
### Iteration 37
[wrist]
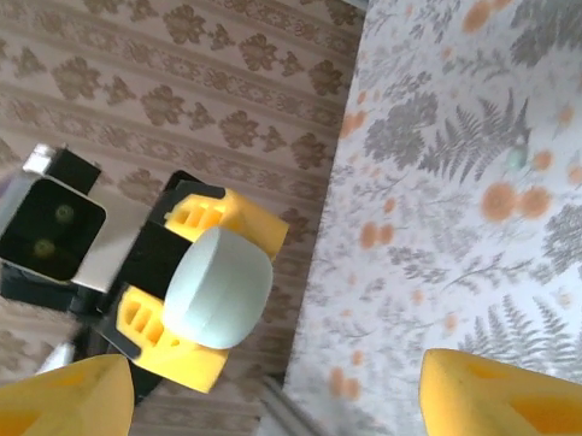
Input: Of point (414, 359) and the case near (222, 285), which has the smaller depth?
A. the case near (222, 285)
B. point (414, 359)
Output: A. the case near (222, 285)
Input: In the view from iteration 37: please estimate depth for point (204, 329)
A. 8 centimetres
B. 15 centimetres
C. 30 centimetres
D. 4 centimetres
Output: B. 15 centimetres

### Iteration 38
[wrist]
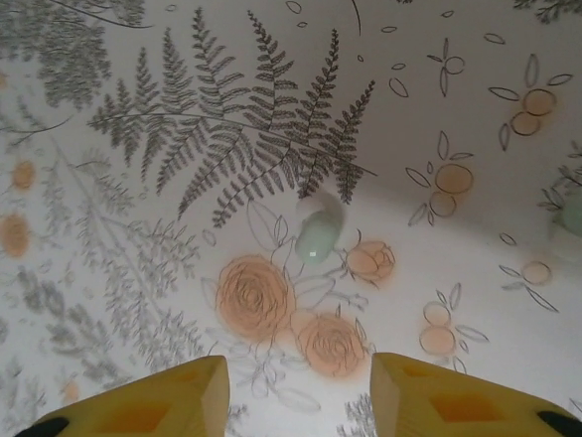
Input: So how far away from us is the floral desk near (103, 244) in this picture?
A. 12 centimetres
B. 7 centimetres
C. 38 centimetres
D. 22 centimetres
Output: D. 22 centimetres
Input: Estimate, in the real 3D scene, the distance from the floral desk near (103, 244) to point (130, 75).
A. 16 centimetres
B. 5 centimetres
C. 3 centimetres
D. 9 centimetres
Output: D. 9 centimetres
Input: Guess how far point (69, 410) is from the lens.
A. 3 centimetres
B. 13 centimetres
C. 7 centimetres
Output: C. 7 centimetres
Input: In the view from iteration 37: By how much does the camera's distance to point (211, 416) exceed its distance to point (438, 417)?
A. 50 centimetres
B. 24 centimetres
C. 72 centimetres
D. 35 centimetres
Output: C. 72 centimetres
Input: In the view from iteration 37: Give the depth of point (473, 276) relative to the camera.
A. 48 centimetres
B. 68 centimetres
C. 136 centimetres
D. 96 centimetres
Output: A. 48 centimetres
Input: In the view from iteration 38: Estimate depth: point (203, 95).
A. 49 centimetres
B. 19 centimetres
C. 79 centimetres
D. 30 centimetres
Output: B. 19 centimetres
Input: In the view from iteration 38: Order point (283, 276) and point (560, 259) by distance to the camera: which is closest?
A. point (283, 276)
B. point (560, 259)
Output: B. point (560, 259)
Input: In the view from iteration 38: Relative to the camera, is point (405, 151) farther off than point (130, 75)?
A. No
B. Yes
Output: A. No
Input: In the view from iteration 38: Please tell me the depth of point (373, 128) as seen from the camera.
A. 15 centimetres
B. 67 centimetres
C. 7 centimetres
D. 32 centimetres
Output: A. 15 centimetres
